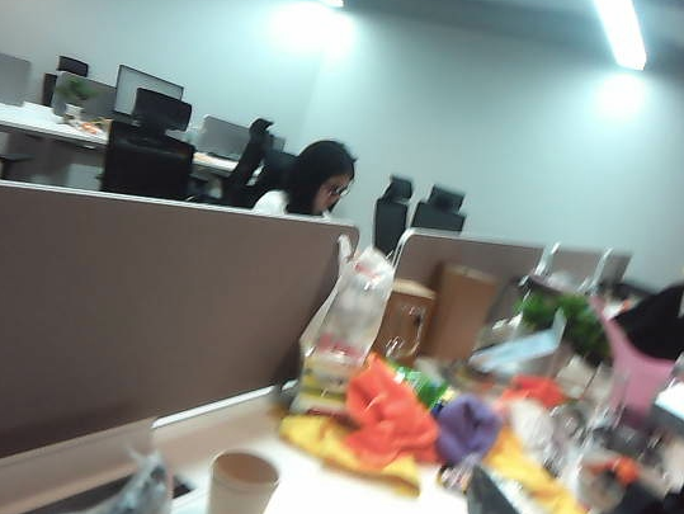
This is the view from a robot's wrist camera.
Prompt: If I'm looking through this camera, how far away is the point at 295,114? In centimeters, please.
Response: 516

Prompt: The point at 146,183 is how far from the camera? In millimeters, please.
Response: 2866

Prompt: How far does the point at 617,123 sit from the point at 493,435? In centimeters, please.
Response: 352

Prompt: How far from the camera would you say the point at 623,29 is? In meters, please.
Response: 3.52

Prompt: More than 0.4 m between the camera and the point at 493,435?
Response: Yep.

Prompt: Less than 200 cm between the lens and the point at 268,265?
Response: Yep.

